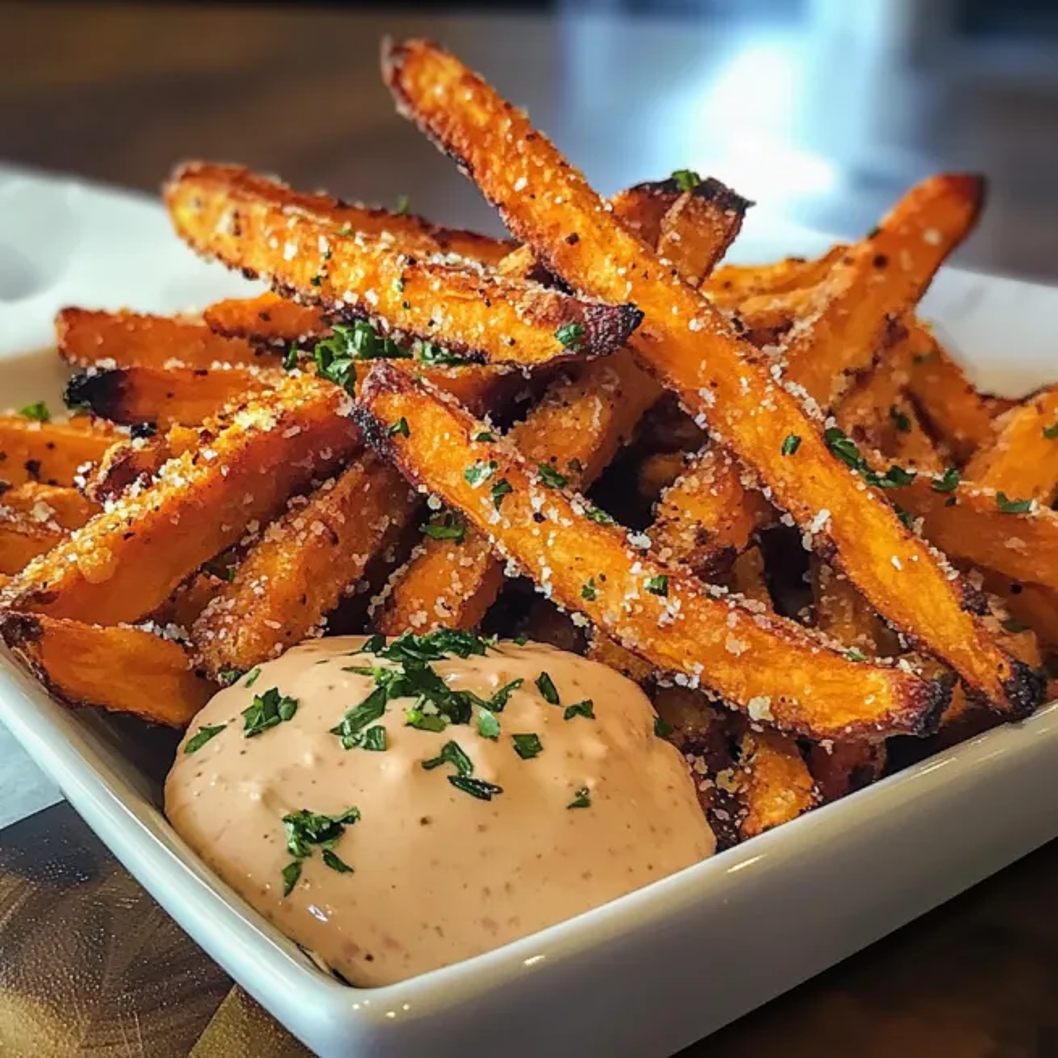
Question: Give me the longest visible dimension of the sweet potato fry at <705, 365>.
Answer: 0.101m

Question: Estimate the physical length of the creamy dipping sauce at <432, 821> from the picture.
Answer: 0.052m

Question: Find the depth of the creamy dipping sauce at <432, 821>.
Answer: 0.209m

